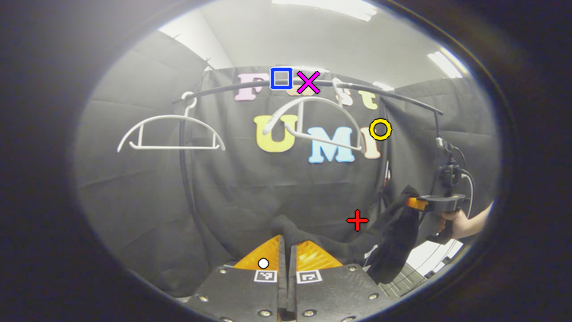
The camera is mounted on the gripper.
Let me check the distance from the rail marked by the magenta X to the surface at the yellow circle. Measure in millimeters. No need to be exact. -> The distance is about 1133 millimeters.
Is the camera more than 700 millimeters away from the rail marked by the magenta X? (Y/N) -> N
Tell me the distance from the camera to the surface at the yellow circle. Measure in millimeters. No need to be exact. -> Looks like 1067 millimeters.
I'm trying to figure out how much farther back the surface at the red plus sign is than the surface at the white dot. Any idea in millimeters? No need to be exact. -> Roughly 1062 millimeters farther from the camera.
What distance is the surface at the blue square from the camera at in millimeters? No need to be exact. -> The camera is 1054 millimeters from the surface at the blue square.
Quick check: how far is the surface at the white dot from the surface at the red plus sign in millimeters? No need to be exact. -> Best guess: 1389 millimeters.
